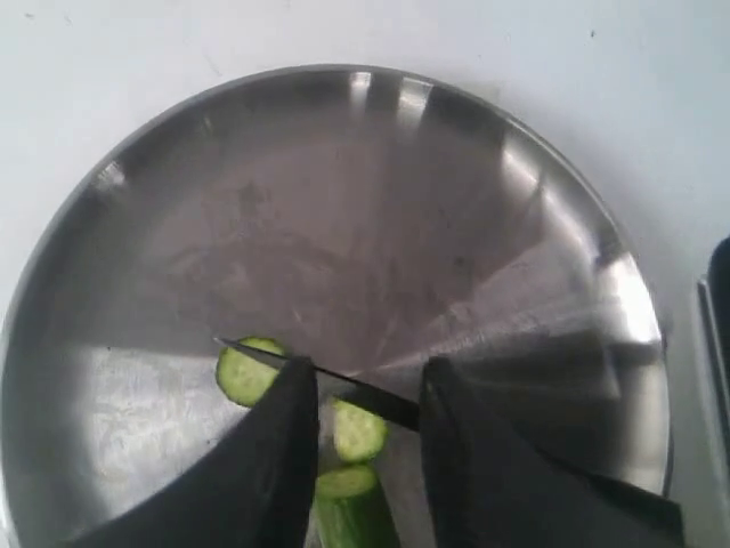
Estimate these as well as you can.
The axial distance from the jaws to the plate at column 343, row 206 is 13.7 cm.
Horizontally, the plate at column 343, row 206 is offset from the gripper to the left.
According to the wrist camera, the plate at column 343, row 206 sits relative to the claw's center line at 0.3 cm up.
